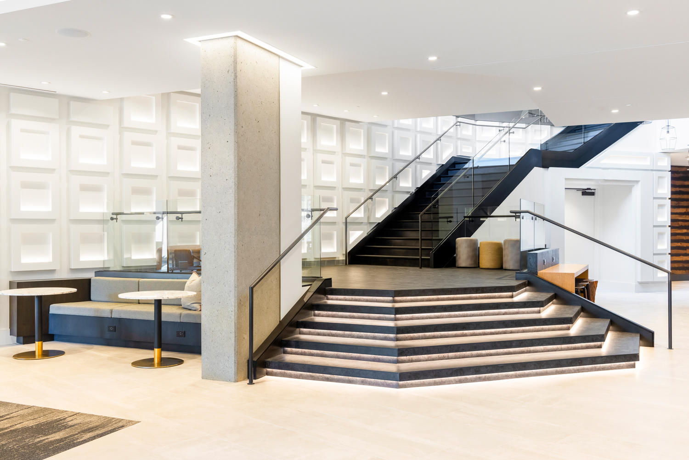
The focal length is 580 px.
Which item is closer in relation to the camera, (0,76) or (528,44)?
(528,44)

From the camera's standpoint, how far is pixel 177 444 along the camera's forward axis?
3918 millimetres

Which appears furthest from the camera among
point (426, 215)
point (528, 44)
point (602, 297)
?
point (602, 297)

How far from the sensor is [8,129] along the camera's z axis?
24.7 ft

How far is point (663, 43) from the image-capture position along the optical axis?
18.8 feet

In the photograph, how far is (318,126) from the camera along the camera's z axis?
34.2 ft

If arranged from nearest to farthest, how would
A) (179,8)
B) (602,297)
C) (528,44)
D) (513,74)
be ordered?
1. (179,8)
2. (528,44)
3. (513,74)
4. (602,297)

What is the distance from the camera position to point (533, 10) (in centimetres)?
479

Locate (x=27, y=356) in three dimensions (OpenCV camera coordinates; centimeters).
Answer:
(-368, 147, 673)

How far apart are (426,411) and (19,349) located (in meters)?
5.47

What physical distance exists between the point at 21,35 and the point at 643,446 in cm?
626

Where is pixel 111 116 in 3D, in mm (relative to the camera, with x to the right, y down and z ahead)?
(-3351, -1634, 8344)

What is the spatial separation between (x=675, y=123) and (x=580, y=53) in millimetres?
9891

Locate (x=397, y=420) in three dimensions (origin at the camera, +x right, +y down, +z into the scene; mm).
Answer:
(397, 1440, 4375)

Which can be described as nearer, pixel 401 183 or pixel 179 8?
pixel 179 8

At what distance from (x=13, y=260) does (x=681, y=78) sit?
876 cm

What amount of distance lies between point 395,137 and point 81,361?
7.62 meters

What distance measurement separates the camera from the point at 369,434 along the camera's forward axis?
4.09 meters

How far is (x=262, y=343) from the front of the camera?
5.98 metres

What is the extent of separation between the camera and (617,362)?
6.11m

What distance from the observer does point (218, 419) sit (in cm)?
445

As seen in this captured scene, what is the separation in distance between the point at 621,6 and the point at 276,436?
4.31 m

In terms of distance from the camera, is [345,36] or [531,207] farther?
[531,207]
